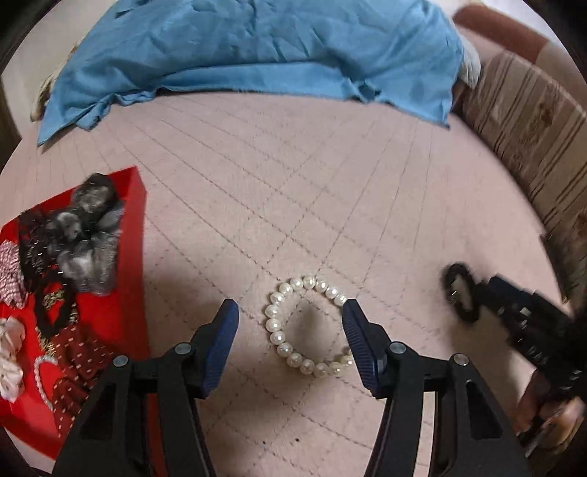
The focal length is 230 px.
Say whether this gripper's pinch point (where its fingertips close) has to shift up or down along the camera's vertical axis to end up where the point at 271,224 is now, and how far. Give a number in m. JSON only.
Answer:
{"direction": "up", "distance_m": 0.052}

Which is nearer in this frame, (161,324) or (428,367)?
(428,367)

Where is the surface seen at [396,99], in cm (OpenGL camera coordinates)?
(22.7, 31.5, -37.0)

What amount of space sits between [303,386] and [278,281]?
2.97 inches

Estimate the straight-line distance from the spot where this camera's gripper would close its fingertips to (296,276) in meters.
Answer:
0.035

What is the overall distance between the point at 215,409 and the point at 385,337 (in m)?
0.109

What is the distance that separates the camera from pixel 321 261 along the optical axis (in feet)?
0.564

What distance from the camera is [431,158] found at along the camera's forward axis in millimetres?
281

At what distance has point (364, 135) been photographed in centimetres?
27.5

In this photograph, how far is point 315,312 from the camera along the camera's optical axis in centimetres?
15.1

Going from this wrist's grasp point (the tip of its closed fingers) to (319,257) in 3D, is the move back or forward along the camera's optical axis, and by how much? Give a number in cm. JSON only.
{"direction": "forward", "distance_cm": 4.3}

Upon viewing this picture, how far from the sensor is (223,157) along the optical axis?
21.6cm

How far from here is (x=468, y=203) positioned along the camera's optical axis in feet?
0.798

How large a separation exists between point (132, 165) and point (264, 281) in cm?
20.6

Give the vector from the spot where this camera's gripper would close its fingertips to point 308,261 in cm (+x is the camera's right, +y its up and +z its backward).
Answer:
(1.3, 2.3, -4.0)

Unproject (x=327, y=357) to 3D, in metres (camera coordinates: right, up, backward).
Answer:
(0.024, -0.073, -0.135)

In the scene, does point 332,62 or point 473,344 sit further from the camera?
point 332,62

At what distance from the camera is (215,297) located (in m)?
0.146

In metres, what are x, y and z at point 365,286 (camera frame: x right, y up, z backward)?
(0.057, -0.031, -0.165)

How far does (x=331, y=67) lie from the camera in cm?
33.9

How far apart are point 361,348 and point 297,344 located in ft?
0.206

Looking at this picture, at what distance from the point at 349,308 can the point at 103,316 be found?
0.170 meters

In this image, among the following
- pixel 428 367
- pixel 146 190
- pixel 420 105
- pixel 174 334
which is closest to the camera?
pixel 428 367

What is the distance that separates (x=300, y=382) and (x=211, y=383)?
0.075m

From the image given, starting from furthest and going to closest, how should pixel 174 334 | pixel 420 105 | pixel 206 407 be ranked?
1. pixel 420 105
2. pixel 174 334
3. pixel 206 407

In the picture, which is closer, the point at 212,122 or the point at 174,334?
the point at 174,334

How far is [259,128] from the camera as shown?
9.84 inches
